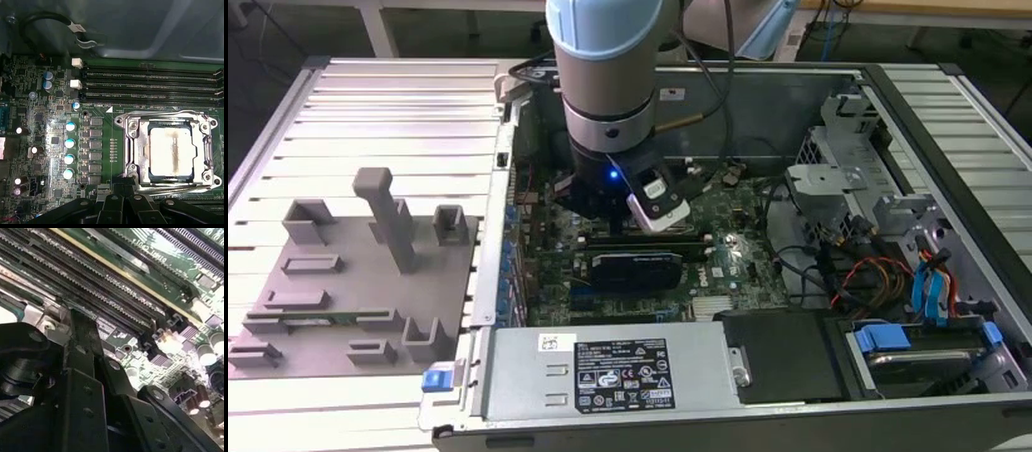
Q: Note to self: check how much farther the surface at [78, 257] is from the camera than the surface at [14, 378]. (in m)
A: The surface at [78, 257] sits deeper in the scene than the surface at [14, 378], by 0.040 m.
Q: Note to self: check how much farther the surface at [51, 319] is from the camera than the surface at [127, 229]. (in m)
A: The surface at [51, 319] sits deeper in the scene than the surface at [127, 229], by 0.021 m.
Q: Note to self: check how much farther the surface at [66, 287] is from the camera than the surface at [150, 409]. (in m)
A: The surface at [66, 287] sits deeper in the scene than the surface at [150, 409], by 0.046 m.
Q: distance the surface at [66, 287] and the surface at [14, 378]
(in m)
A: Straight-line distance, the surface at [66, 287] to the surface at [14, 378]: 0.060 m.
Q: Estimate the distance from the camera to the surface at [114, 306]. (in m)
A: The distance from the camera to the surface at [114, 306] comes out to 0.161 m.
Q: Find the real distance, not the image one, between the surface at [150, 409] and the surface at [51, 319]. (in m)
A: The vector from the surface at [150, 409] to the surface at [51, 319] has a length of 0.079 m.
